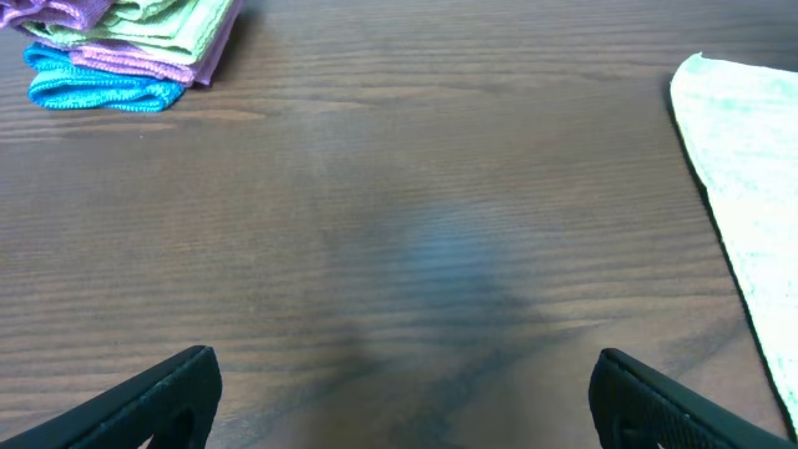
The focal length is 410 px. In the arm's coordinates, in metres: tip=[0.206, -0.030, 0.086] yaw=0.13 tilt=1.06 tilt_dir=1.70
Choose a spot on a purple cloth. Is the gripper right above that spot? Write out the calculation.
Purple cloth: pixel (115, 56)
Where the gripper would land: (399, 430)
Error right in the image ~ -0.185 m
Error up in the image ~ 0.209 m
Image right, in the arm's axes = (cos(yaw), sin(yaw)) = (cos(0.13), sin(0.13)) = (0.992, 0.130)
Image up, in the arm's axes = (-sin(yaw), cos(yaw)) = (-0.130, 0.992)
Move = error right * image right + error up * image up = -0.185 * (0.992, 0.130) + 0.209 * (-0.130, 0.992) = (-0.211, 0.183) m
New position = tip + move = (0.206, -0.030) + (-0.211, 0.183) = (-0.005, 0.153) m
Length of the move = sqrt((-0.211)**2 + 0.183**2) = 0.279 m
Lined up (within 0.02 m)? 0.279 >= 0.02, so no
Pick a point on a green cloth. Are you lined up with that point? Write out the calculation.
Green cloth: pixel (172, 35)
Where the gripper would land: (399, 430)
Error right in the image ~ -0.147 m
Error up in the image ~ 0.219 m
Image right, in the arm's axes = (cos(yaw), sin(yaw)) = (cos(0.13), sin(0.13)) = (0.992, 0.130)
Image up, in the arm's axes = (-sin(yaw), cos(yaw)) = (-0.130, 0.992)
Move = error right * image right + error up * image up = -0.147 * (0.992, 0.130) + 0.219 * (-0.130, 0.992) = (-0.174, 0.198) m
New position = tip + move = (0.206, -0.030) + (-0.174, 0.198) = (0.032, 0.168) m
Length of the move = sqrt((-0.174)**2 + 0.198**2) = 0.264 m
Lined up (within 0.02 m)? 0.264 >= 0.02, so no
